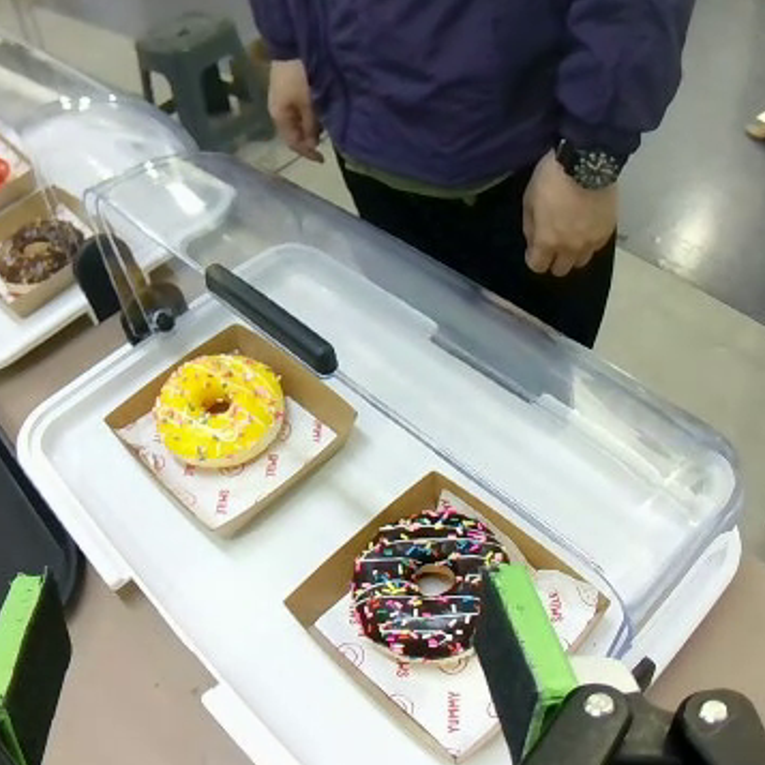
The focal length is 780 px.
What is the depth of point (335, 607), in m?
0.446
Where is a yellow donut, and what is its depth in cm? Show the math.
Pixel: (221, 406)
Edge pixels: (155, 416), (283, 407)
Apparent span = sqrt((283 - 155)^2 + (416 - 407)^2) = 128 px
True span: about 9.3 cm
Depth = focal length * true span / apparent span = 780 * 9.3 / 128 = 56.7 cm
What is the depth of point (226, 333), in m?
0.608
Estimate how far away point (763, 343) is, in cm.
159.6
